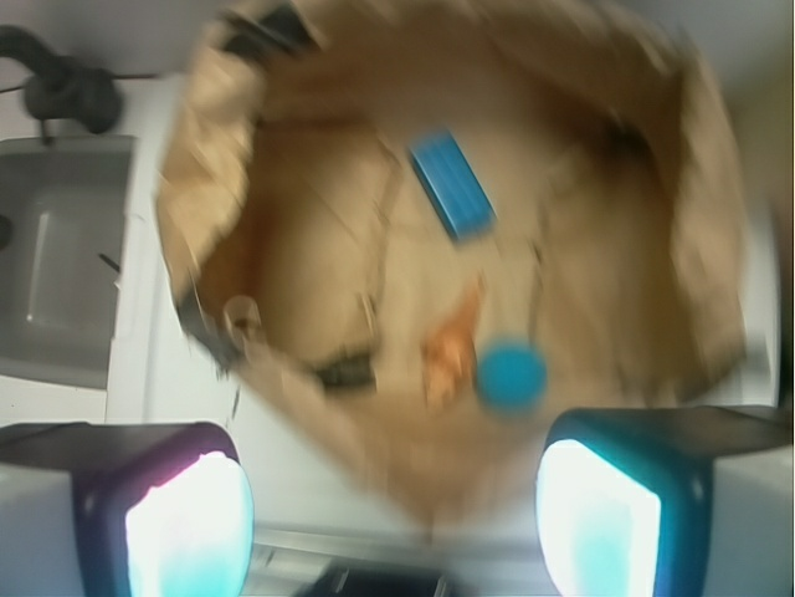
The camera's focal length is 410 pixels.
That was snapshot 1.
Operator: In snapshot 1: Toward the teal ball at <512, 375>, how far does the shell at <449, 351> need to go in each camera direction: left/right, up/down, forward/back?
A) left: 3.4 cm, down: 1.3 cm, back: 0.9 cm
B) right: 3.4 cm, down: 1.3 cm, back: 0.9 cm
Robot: B) right: 3.4 cm, down: 1.3 cm, back: 0.9 cm
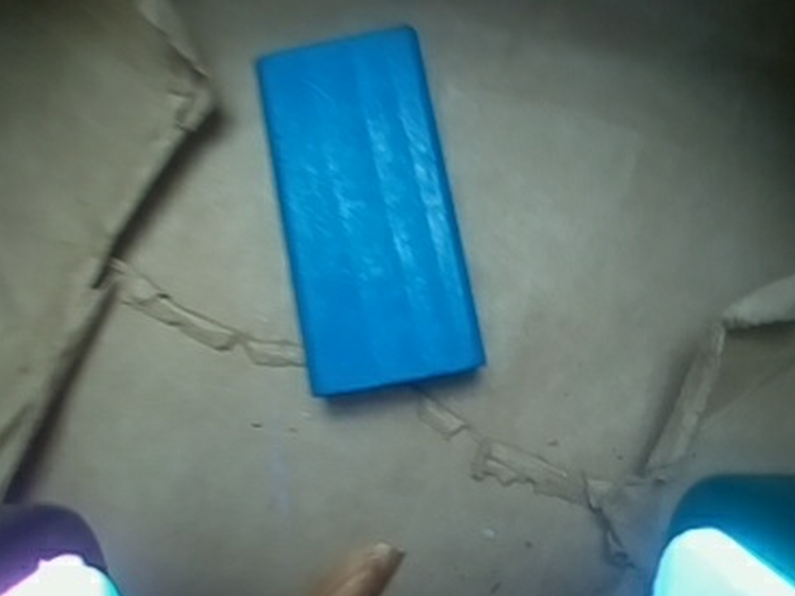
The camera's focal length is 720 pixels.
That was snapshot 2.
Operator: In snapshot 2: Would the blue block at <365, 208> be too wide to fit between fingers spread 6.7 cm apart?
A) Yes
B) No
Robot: B) No
